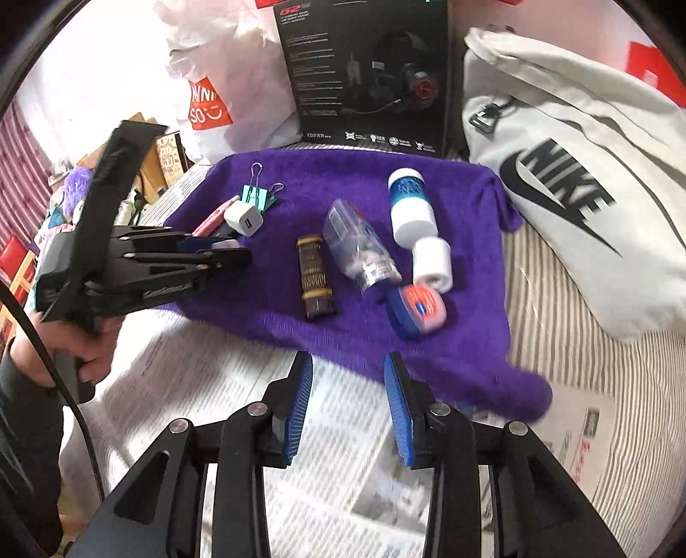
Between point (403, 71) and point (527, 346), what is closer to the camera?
point (527, 346)

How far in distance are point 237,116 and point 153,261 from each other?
26.1cm

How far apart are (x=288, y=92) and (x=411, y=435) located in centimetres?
41.3

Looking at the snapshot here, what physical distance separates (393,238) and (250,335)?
13.5 centimetres

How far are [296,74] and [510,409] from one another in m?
0.422

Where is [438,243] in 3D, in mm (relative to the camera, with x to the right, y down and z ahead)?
(66, -36, 183)

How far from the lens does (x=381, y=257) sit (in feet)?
0.596

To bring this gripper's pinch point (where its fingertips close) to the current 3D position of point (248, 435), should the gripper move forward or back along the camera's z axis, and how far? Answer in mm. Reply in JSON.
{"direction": "back", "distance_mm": 65}

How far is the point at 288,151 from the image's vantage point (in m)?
0.282

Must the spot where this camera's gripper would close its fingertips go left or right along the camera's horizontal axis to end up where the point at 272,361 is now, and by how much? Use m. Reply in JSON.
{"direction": "left", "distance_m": 0.057}

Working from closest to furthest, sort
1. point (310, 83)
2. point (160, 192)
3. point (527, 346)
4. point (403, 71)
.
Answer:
point (527, 346), point (403, 71), point (310, 83), point (160, 192)

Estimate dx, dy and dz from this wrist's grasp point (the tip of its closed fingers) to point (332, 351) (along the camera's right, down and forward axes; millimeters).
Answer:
(-11, -1, 27)

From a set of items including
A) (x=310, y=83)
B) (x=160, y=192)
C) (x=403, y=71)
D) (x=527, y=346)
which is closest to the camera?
(x=527, y=346)

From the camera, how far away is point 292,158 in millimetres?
283

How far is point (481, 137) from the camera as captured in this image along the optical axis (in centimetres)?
22.7

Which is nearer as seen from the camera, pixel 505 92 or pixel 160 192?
pixel 505 92

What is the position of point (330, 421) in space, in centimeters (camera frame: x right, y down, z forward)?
(-1.2, 8.4, 15.7)

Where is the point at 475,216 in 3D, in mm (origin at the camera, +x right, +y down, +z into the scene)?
(114, -68, 211)

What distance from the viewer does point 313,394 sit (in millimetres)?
168

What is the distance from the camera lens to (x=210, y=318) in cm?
19.0

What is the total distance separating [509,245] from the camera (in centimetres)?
21.6

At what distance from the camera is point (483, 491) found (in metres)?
0.115

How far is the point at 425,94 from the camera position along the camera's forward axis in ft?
0.754

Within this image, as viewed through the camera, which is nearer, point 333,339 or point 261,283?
point 333,339

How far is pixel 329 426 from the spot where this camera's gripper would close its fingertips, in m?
0.058

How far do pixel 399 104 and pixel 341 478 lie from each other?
369 millimetres

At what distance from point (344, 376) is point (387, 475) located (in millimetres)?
73
